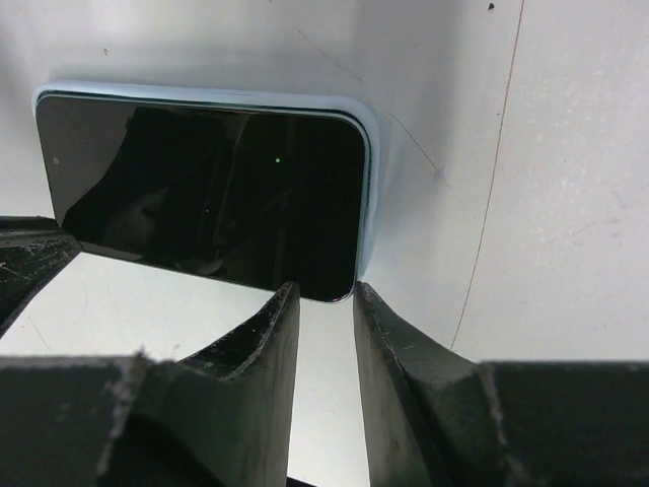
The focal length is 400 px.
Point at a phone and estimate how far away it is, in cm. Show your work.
Position in the image: (235, 187)
Endpoints: (197, 275), (208, 89)
Size in the image = √((208 - 197)² + (275 - 89)²) = 186 px
Actual size ≈ 8.1 cm
Depth = focal length · actual size / size in the image = 400 · 8.1 / 186 = 17.4 cm
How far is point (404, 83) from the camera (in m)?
0.135
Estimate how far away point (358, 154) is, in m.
0.138
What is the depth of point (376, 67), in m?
0.136
